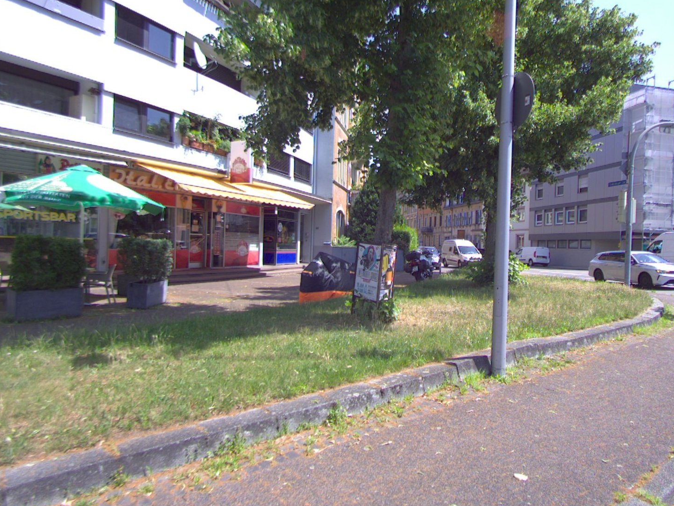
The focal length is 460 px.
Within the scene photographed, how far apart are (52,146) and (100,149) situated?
1078 mm

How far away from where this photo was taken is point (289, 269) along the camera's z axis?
20893 millimetres

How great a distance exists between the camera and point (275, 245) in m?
23.9

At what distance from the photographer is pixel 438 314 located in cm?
763

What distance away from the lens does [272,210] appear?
20.2m

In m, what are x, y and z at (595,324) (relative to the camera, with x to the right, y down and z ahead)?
(3.99, 1.06, 6.83)

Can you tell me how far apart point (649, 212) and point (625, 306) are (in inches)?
1373

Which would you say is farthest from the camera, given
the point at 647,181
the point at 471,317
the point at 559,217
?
the point at 559,217

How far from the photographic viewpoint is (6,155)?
12.3 m

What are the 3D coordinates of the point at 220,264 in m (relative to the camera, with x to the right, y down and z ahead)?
(-4.51, 0.44, 18.40)

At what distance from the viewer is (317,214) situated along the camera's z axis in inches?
994

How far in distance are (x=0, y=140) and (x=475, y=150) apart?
37.3 feet

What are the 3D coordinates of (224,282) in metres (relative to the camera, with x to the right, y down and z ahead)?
(-3.72, 0.93, 15.75)

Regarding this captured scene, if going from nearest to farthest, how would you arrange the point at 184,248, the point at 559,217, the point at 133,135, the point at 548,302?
the point at 548,302 → the point at 133,135 → the point at 184,248 → the point at 559,217

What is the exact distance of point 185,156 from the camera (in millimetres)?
16522

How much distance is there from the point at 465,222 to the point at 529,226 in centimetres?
1744

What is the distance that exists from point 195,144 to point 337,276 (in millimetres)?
9009

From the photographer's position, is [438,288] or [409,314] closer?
[409,314]

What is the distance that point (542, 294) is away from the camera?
10.3 meters

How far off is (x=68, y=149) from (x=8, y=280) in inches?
228

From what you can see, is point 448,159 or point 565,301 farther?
point 448,159

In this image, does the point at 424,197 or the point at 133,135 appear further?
the point at 133,135

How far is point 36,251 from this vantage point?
318 inches
